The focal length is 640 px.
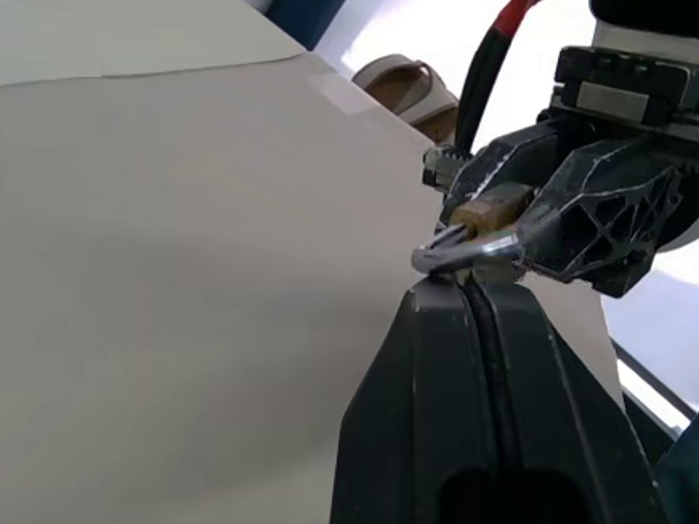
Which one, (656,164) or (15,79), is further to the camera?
(15,79)

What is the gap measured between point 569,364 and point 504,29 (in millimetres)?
147

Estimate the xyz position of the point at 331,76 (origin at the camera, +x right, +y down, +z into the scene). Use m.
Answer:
(-0.018, -0.188, 0.640)

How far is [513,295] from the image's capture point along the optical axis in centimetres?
8.2

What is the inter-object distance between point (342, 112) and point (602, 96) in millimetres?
413

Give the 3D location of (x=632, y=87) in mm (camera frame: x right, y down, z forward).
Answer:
(76, -47, 163)

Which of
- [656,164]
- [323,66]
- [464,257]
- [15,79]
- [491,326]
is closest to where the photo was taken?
[491,326]

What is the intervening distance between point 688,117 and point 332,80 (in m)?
0.51

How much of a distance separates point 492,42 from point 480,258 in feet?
0.38

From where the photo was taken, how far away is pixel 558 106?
6.99 inches

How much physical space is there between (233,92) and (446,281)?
0.40m

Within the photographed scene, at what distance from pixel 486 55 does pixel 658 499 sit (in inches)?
6.31

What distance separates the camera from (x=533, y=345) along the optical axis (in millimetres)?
72

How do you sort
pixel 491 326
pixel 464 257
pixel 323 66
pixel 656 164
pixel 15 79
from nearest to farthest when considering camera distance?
pixel 491 326, pixel 464 257, pixel 656 164, pixel 15 79, pixel 323 66

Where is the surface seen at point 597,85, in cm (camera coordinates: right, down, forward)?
(6.9, -4.9, 16.9)

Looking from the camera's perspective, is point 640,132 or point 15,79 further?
point 15,79

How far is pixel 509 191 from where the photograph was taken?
0.456 ft

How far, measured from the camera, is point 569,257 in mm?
132

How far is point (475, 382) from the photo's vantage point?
6.7 centimetres

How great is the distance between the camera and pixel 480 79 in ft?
0.64

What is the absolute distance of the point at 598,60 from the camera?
170 millimetres

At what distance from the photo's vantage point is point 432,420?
0.06 meters

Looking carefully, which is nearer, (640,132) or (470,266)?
(470,266)
